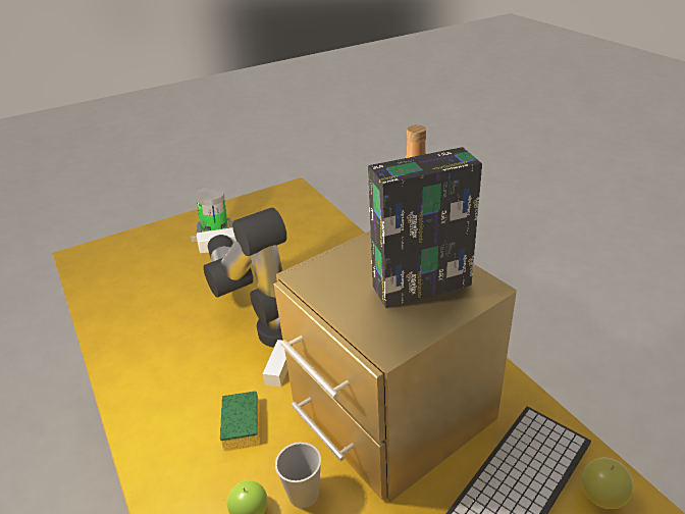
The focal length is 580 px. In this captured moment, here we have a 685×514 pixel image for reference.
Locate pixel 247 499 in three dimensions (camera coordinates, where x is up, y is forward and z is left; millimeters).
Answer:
(-392, 945, 154)

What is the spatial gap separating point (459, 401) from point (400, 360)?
0.714ft

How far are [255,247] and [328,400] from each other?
350 mm

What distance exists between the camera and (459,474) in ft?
3.333

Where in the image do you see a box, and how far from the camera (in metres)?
(423, 224), 0.840 metres

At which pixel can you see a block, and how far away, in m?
(275, 366), 1.214 m

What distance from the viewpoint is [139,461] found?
1089 millimetres

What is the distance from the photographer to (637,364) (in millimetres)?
2125

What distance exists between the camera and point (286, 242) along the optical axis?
164.9 cm

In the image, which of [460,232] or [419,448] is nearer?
[460,232]

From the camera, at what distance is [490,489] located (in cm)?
97.1

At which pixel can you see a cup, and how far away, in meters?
(299, 468), 1.010 meters

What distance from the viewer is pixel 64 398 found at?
7.183 feet

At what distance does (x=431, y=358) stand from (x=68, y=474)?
1.573 metres

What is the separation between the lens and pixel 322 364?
0.955 metres

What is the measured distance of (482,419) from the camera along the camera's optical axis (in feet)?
3.496

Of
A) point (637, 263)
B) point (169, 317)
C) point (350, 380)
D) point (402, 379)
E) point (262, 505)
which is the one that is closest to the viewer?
point (402, 379)

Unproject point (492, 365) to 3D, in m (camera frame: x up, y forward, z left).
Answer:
(-0.188, 0.990, -0.261)

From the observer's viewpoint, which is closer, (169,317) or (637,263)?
(169,317)

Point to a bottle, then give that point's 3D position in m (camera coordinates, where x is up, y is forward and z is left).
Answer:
(211, 208), at (0.119, 1.446, 0.322)

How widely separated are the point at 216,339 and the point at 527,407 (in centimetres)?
69.7
